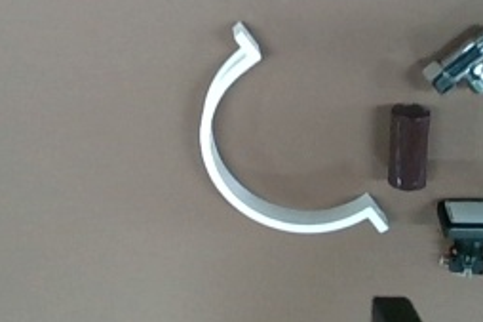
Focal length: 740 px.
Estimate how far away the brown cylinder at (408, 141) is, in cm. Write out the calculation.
Actual span ≈ 6.5 cm
Edges: (406, 189), (411, 106)
Span in the image = √((411 - 406)² + (189 - 106)²) = 83 px
Distance from the camera = focal length · actual span / span in the image = 740 · 6.5 / 83 = 58.0 cm
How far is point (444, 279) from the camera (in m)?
0.611
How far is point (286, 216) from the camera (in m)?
0.591
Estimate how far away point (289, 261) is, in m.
0.618
